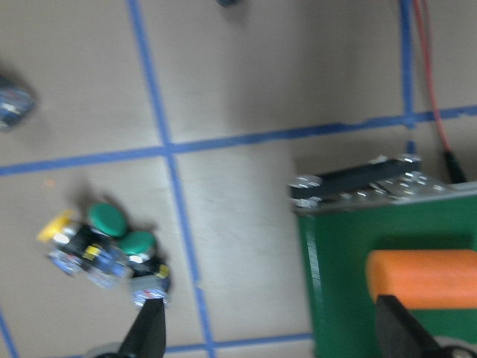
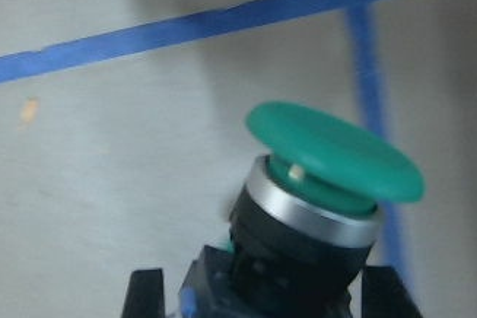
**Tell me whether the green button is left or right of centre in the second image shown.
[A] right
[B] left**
A

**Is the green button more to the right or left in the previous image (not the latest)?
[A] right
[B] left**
B

